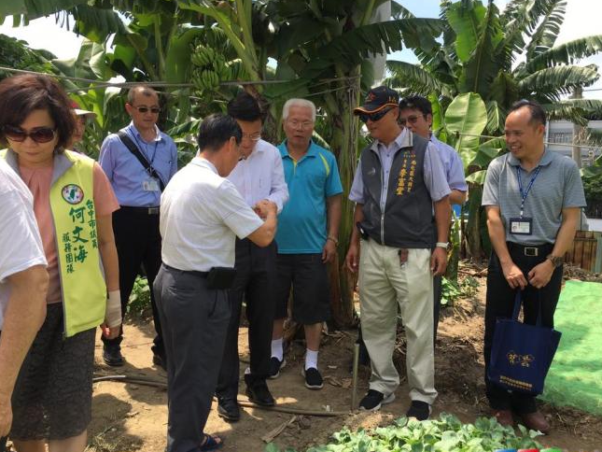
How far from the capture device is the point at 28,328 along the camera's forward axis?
1.49 m

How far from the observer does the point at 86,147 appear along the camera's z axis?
8.80 m

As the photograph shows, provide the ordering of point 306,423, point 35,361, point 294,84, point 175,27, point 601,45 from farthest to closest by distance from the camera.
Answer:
point 601,45 → point 175,27 → point 294,84 → point 306,423 → point 35,361

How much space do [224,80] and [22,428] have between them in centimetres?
356

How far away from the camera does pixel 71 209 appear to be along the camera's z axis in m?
2.11

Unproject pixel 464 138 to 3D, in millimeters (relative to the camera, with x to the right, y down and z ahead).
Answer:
(2370, -1265, 7690)

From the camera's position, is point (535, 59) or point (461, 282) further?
point (535, 59)

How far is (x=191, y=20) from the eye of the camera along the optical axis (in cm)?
557

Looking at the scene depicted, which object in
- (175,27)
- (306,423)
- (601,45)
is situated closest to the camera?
(306,423)

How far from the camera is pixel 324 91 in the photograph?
4.62 m

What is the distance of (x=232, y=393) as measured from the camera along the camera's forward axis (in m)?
3.32

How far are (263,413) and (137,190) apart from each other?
1788 mm

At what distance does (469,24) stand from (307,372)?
28.2 feet

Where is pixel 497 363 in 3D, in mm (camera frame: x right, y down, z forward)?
(1216, 850, 3255)

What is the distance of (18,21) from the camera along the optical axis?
12.0 ft

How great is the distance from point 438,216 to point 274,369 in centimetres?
171

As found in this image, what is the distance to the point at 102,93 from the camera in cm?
773

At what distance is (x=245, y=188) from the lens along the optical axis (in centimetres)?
329

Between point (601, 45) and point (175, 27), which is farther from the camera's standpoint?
point (601, 45)

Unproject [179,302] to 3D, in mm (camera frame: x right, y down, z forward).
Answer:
(-555, 348, 2436)

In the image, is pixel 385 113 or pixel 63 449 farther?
pixel 385 113

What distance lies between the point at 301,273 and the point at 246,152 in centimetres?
103

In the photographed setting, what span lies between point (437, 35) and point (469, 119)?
3377mm
